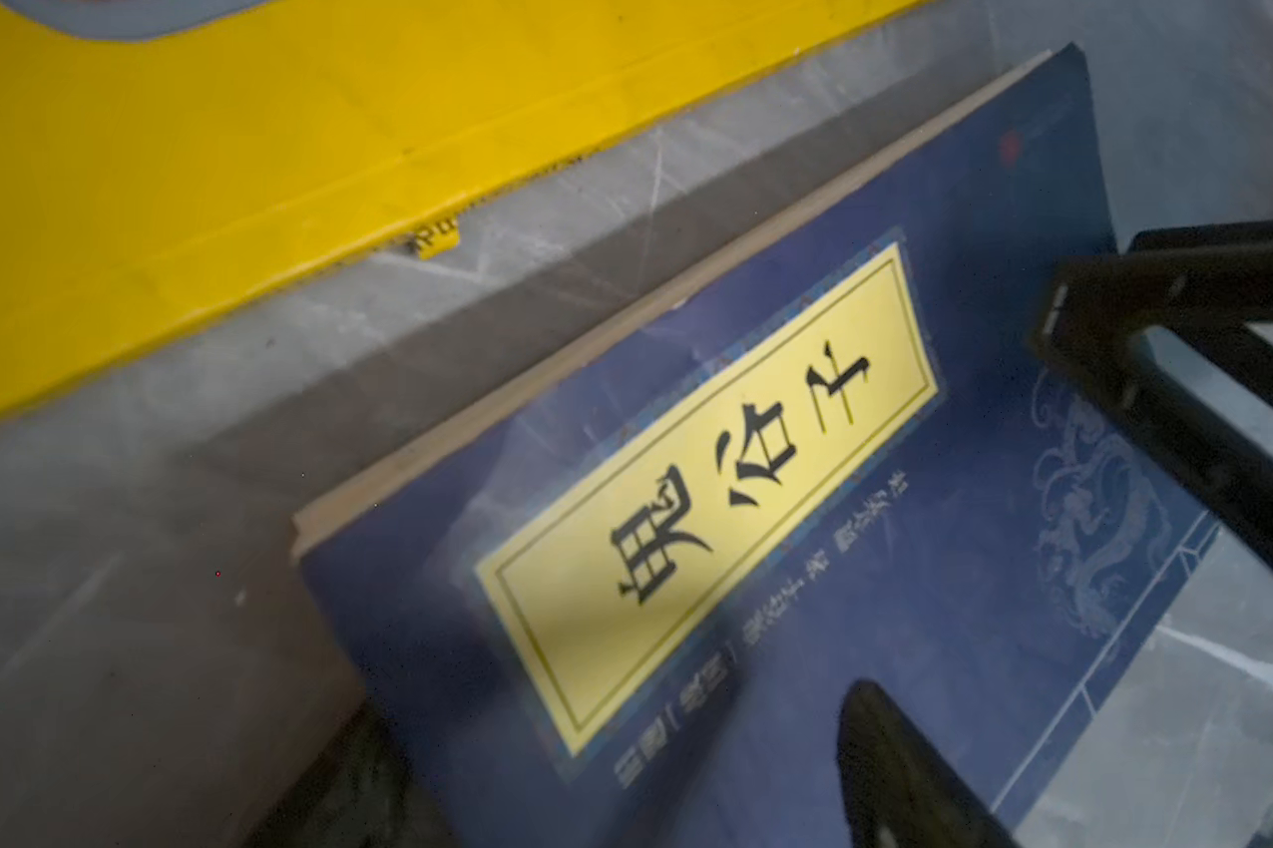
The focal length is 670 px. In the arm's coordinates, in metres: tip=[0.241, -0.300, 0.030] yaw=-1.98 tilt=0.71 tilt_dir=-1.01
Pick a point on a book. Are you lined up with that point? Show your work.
Book: at (732, 499)
Spot straight below the gripper: (619, 723)
Gap right in the image ~ 0.019 m
Gap up in the image ~ 0.028 m
Image right, in the arm's axes = (cos(yaw), sin(yaw)) = (cos(-1.98), sin(-1.98)) = (-0.398, -0.917)
Image up, in the arm's axes = (-sin(yaw), cos(yaw)) = (0.917, -0.398)
Move = gap right * image right + gap up * image up = 0.019 * (-0.398, -0.917) + 0.028 * (0.917, -0.398) = (0.018, -0.029) m
Target = tip + move = (0.241, -0.300) + (0.018, -0.029) = (0.259, -0.329) m
Distance to move = sqrt(0.018**2 + (-0.029)**2) = 0.034 m
Lined up (within 0.02 m)? 0.034 >= 0.02, so no
